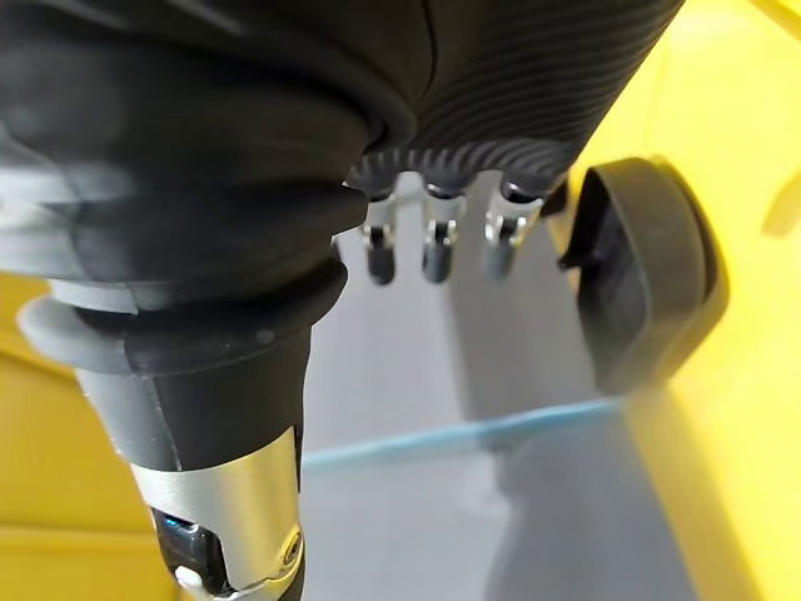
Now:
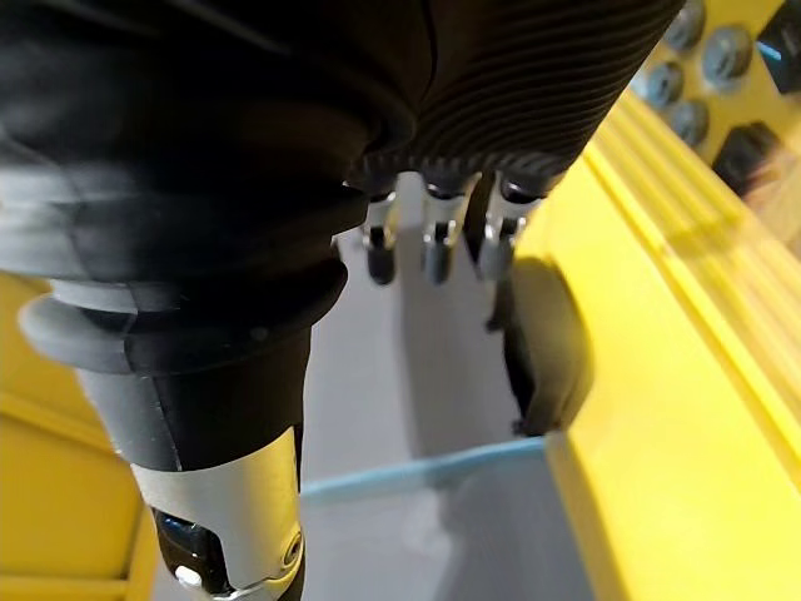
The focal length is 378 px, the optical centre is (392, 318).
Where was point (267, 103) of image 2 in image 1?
on the gripper
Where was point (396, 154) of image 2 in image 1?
on the gripper
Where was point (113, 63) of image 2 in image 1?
on the gripper
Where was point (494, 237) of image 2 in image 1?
on the gripper
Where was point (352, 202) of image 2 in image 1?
on the gripper
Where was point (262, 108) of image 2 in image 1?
on the gripper
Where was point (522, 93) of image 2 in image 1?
on the gripper
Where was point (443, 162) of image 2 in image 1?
on the gripper
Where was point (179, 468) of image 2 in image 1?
on the gripper
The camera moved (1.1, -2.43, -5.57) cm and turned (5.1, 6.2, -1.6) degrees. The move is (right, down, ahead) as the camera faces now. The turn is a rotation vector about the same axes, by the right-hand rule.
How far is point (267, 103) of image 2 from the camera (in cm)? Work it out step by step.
Same point in image 1: it moves with the camera, so can't triangulate
Depth by eye ≈ 4.6 cm
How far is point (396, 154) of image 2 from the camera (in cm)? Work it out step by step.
Same point in image 1: it moves with the camera, so can't triangulate
Depth by eye ≈ 9.6 cm
